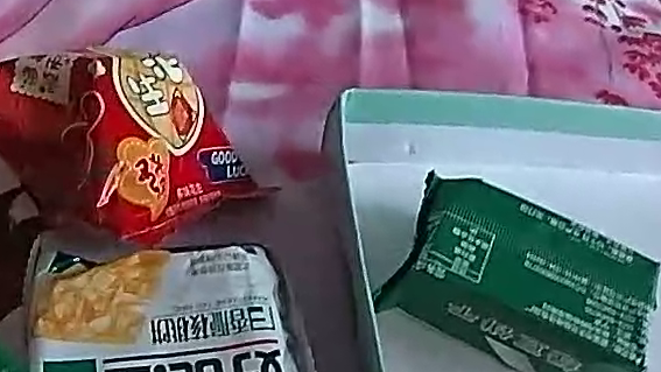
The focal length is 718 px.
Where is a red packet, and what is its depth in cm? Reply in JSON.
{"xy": [116, 146], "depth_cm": 16.4}
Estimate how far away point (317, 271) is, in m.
0.204
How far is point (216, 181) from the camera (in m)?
0.201
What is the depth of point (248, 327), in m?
0.166
